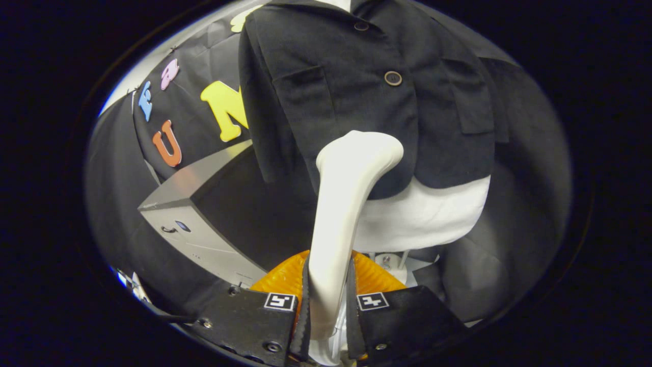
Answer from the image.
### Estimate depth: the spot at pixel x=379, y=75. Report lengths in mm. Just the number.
163

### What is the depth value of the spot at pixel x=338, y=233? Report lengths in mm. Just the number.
117

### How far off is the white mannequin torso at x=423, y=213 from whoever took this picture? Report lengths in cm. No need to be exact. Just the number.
27

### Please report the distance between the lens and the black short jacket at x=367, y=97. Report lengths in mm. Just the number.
187

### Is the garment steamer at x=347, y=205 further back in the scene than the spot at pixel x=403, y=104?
Nope

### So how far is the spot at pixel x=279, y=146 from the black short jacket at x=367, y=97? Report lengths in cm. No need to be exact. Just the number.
21

